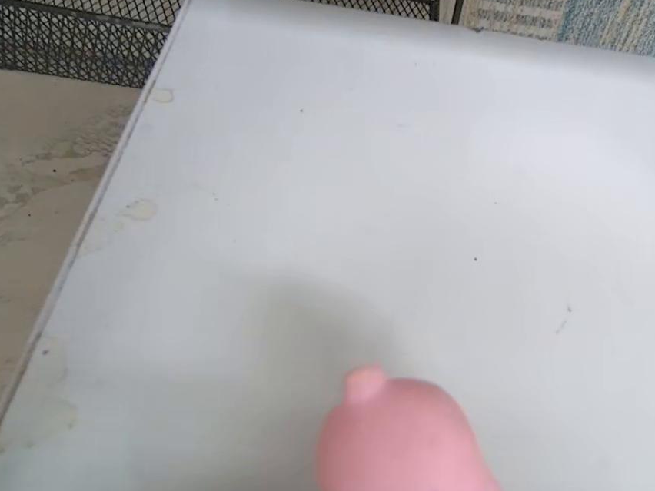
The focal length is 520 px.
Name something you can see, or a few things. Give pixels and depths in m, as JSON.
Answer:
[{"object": "shelf", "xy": [603, 217], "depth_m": 0.153}]

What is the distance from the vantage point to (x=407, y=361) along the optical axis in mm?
129

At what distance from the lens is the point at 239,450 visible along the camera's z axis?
0.392ft

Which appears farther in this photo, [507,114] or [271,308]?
[507,114]

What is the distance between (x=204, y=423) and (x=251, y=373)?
0.014 metres

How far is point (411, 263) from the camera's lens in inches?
5.72

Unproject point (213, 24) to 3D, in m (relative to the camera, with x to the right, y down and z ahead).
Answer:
(-0.039, -0.074, 0.202)

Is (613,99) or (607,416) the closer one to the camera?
(607,416)

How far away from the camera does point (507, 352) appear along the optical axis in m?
0.129

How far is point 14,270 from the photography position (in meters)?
0.345

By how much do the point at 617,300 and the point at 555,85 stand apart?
0.088 metres

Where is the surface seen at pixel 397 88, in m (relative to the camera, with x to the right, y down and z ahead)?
(0.026, -0.052, 0.185)

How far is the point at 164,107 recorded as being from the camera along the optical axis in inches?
7.03

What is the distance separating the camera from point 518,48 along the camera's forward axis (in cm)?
19.7

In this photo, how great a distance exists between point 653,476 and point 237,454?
0.321ft

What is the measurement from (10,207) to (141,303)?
274mm

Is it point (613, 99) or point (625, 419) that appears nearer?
point (625, 419)

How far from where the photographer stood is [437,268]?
144 mm
